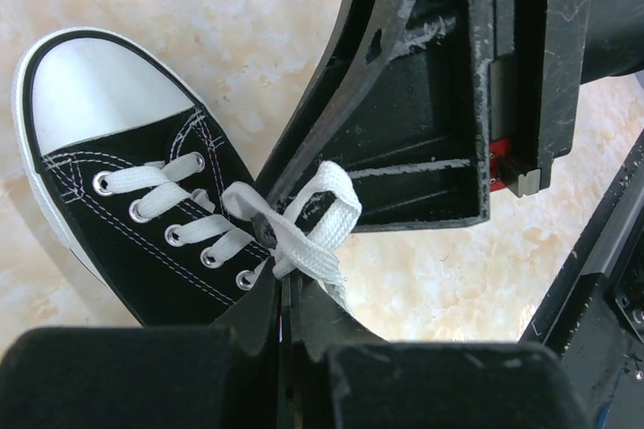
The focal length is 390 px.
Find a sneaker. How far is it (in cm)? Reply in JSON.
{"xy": [132, 161], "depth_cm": 15.6}
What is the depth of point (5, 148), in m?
0.172
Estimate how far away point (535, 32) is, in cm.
9.6
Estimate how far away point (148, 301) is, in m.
0.157
